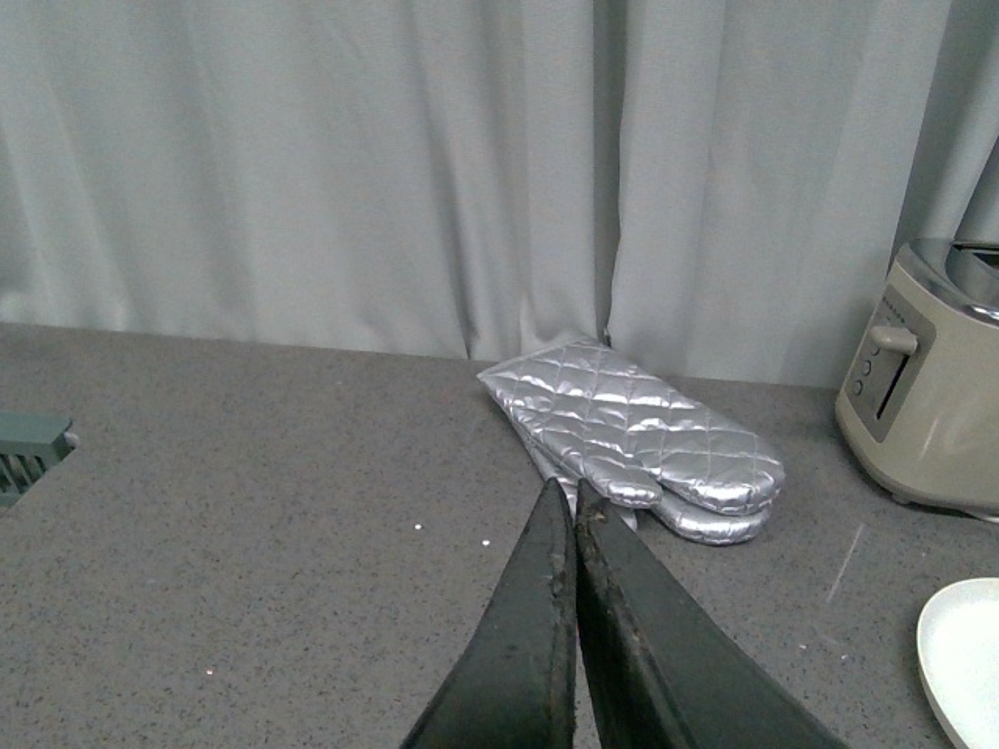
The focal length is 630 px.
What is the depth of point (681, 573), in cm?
46.0
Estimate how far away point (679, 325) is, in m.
0.648
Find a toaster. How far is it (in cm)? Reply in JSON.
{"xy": [917, 398], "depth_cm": 48.2}
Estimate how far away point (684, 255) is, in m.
0.599
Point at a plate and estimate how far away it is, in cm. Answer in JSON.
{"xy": [959, 620], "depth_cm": 42.0}
